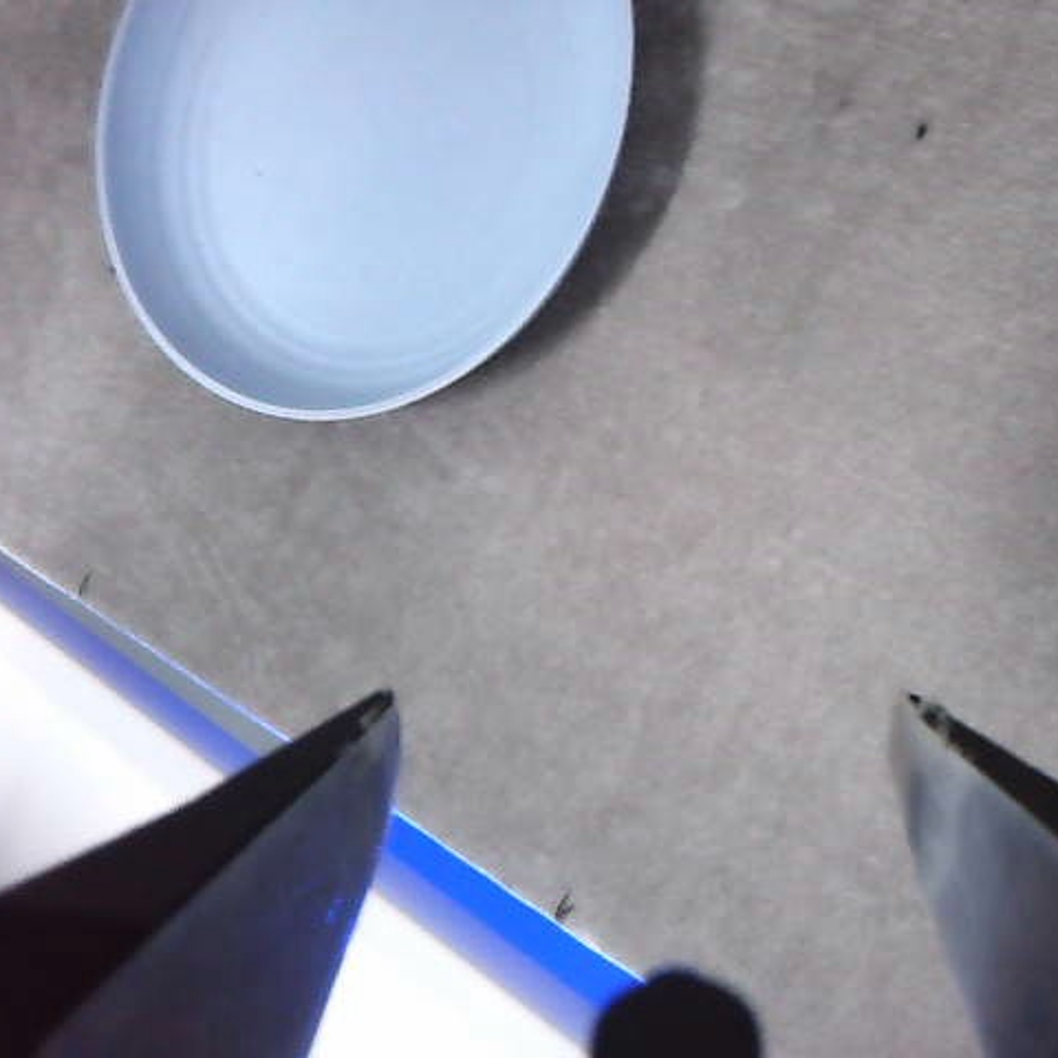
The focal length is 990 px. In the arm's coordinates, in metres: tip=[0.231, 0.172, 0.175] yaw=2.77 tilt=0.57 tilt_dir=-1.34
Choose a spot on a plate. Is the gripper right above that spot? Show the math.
Plate: at (349, 188)
Spot straight below the gripper: (862, 687)
Error right in the picture ≈ -0.169 m
Error up in the picture ≈ 0.161 m
Picture right, in the arm's axes = (cos(yaw), sin(yaw)) = (cos(2.77), sin(2.77)) = (-0.932, 0.363)
Picture up, in the arm's axes = (-sin(yaw), cos(yaw)) = (-0.363, -0.932)
Move = error right * picture right + error up * picture up = -0.169 * (-0.932, 0.363) + 0.161 * (-0.363, -0.932) = (0.099, -0.211) m
Target = tip + move = (0.231, 0.172) + (0.099, -0.211) = (0.330, -0.039) m
Length of the move = sqrt(0.099^2 + (-0.211)^2) = 0.233 m
Lined up (within 0.02 m)? 0.233 >= 0.02, so no
